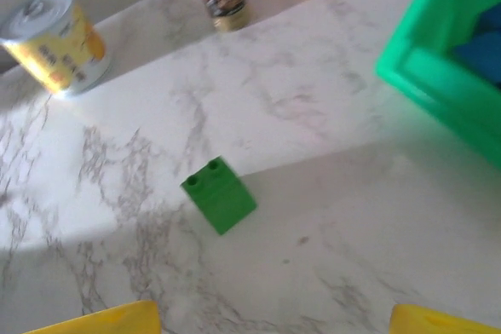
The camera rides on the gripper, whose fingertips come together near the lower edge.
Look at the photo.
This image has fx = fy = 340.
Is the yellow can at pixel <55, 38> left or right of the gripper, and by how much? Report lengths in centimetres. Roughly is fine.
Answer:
Probably 19cm to the left.
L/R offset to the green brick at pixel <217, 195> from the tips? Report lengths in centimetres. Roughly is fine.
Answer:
Something like 4cm to the left.
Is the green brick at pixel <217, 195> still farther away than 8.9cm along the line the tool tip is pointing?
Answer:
yes
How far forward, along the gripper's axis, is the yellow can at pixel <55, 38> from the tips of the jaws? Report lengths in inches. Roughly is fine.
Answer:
Still 10in.
